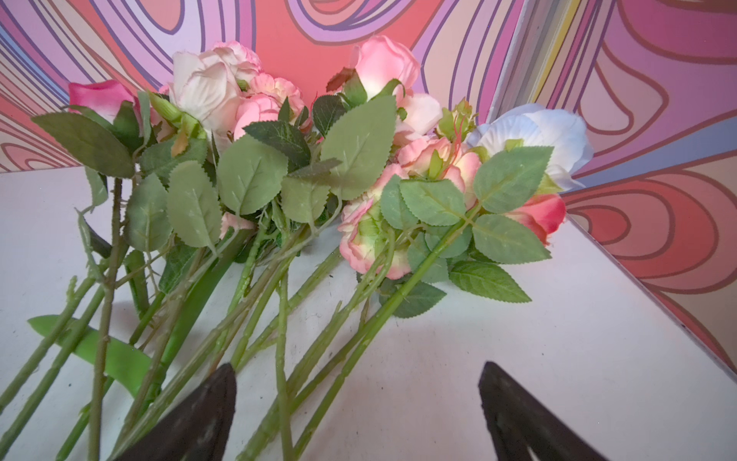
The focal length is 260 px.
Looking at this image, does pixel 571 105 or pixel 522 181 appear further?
pixel 571 105

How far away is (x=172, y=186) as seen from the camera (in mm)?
155

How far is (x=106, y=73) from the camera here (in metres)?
0.330

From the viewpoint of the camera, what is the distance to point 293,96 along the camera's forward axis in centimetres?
26.2

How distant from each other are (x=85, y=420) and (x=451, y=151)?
28.1 cm

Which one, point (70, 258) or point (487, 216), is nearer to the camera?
point (487, 216)

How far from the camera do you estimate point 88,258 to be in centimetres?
15.1

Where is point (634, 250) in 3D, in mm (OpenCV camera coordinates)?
(287, 19, 262)

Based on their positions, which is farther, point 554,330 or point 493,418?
point 554,330

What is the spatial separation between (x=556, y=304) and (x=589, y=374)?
4.6 cm

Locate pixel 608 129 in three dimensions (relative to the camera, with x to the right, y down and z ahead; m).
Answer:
(0.272, -0.101, 0.274)

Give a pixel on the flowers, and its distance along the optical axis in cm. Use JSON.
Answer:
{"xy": [319, 179], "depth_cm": 15.2}

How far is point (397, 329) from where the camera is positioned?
0.600 ft

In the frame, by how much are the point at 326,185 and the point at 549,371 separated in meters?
0.178

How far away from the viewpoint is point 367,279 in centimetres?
17.9

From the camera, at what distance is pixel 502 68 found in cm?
37.5

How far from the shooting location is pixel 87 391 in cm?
16.3

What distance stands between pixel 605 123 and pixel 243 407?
41.4 cm
